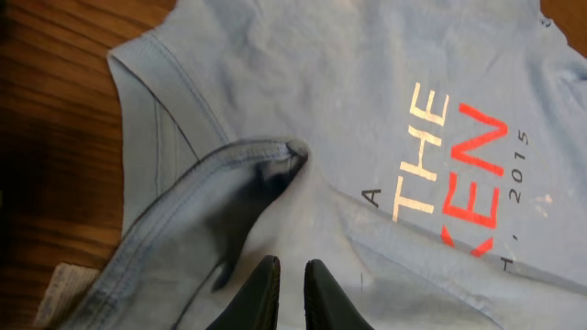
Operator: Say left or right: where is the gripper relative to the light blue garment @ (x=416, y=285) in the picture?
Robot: left
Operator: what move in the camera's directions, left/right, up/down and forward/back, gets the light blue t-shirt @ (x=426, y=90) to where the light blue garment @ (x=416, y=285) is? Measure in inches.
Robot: 0.4 to the left; 5.2 down; 0.4 back
